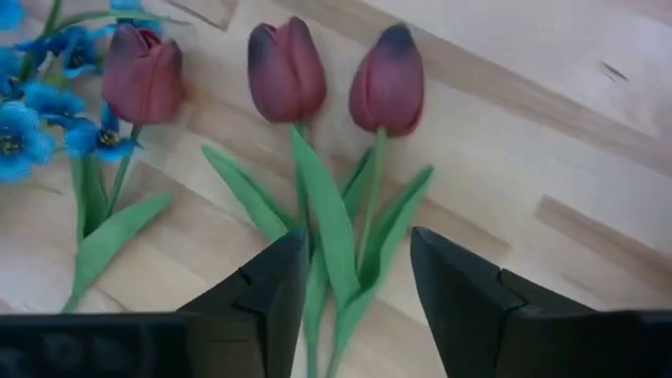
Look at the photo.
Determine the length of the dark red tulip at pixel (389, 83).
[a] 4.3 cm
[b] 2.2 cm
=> [a] 4.3 cm
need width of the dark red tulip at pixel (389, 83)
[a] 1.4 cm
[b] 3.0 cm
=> [b] 3.0 cm
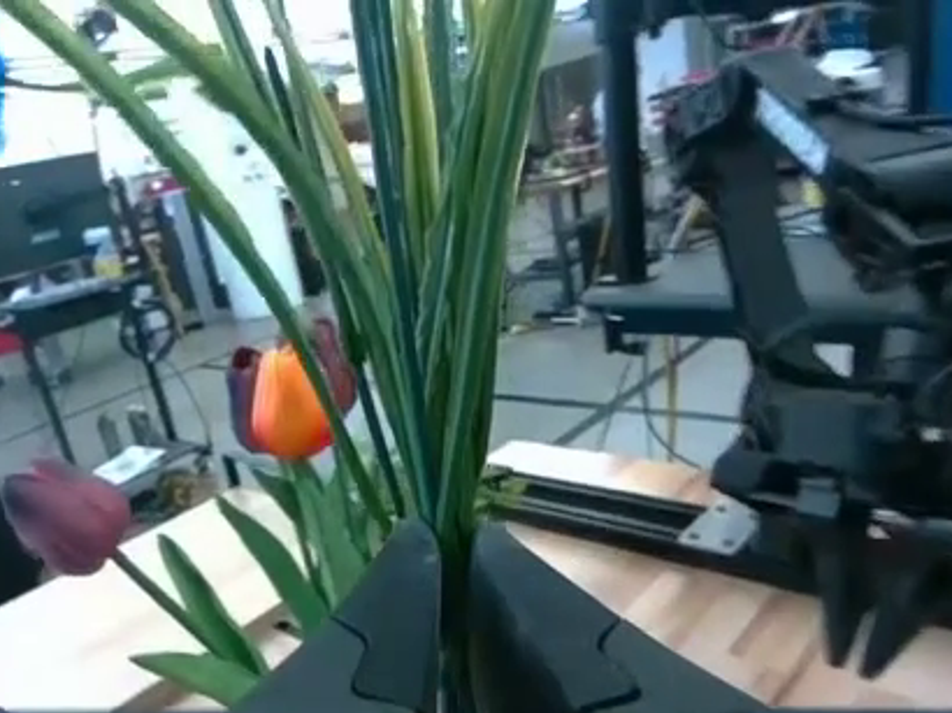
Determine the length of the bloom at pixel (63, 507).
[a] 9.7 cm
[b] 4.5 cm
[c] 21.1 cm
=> [b] 4.5 cm
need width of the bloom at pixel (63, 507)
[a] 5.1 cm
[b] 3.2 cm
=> [b] 3.2 cm
